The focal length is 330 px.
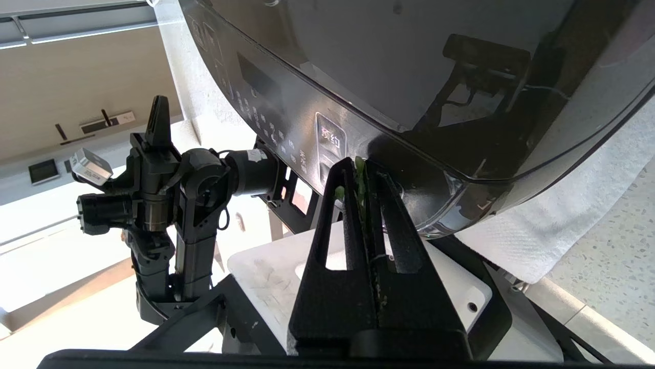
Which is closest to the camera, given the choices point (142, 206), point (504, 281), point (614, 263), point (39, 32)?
point (614, 263)

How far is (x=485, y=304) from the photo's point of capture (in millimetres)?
345

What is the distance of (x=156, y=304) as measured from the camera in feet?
1.850

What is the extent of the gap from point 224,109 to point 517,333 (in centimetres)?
74.4

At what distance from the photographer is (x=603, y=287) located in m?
0.270

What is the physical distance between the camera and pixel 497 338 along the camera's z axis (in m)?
0.335

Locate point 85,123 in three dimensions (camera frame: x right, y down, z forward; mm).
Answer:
(-1666, -414, 2250)

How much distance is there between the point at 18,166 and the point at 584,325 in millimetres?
2954

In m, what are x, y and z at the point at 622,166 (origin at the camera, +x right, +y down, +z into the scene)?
(0.198, -0.012, 0.223)

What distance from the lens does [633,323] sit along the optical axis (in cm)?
26.3

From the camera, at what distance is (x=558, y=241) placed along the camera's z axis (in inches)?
10.94

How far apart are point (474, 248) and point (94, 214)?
1.595 feet

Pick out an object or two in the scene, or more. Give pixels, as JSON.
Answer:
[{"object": "cooker", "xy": [409, 77]}]

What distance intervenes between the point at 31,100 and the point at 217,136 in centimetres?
187.5

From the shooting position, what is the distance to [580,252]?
27.2 cm

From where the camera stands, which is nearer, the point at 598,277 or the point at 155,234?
the point at 598,277

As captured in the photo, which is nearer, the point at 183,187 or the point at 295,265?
the point at 295,265

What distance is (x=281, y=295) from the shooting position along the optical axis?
0.887 ft
